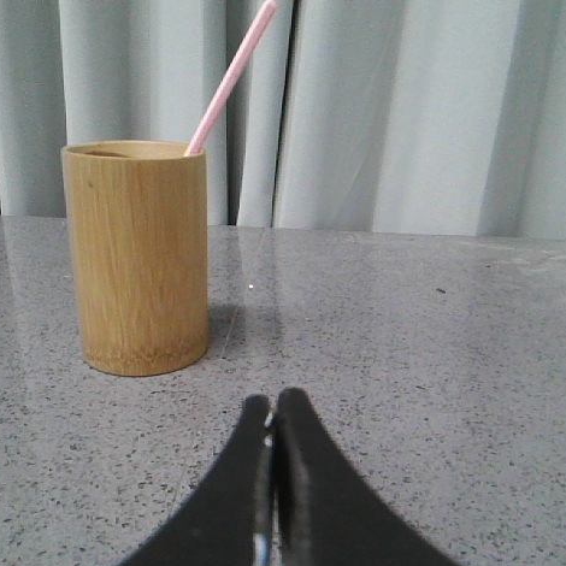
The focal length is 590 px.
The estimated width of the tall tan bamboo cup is 76 millimeters.
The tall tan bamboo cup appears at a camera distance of 324 millimeters.
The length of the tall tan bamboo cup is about 148 millimeters.
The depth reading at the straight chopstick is 350 millimeters.
